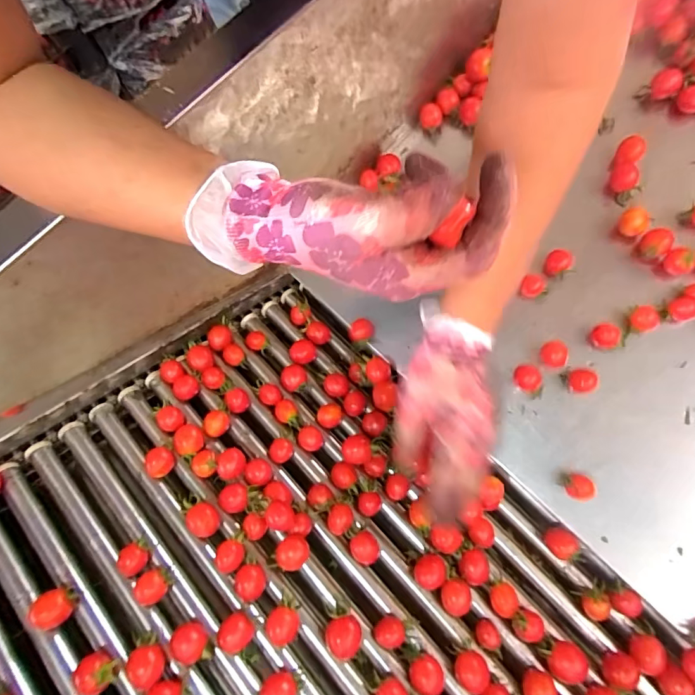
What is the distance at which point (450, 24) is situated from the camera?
0.476m

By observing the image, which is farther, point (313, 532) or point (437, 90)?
point (437, 90)

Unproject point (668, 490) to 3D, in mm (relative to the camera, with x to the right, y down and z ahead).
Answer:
(303, 136, 418)

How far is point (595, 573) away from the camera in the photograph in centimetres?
42.3

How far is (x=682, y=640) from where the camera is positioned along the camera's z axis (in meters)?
0.401

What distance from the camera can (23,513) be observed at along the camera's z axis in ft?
1.330

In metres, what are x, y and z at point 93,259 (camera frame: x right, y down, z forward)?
(-0.204, -0.071, 0.366)

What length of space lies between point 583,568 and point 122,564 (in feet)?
1.391

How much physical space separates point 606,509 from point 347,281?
1.190ft

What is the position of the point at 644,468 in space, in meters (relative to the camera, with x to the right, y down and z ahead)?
(0.287, 0.117, 0.429)

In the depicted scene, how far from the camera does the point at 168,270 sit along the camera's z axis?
0.433 metres

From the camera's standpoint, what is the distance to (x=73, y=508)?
1.366 feet

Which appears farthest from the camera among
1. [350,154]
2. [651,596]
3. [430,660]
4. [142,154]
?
[350,154]

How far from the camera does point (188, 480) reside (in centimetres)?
44.0

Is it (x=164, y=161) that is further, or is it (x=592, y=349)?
(x=592, y=349)

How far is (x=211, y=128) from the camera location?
360 mm

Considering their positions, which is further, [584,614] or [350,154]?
[350,154]

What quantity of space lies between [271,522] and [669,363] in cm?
41.6

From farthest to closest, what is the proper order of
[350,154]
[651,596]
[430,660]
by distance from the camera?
[350,154], [651,596], [430,660]

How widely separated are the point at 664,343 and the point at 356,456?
0.331 m

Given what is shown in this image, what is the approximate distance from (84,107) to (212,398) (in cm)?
29.8

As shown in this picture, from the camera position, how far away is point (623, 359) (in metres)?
0.452

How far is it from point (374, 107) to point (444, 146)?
0.126m
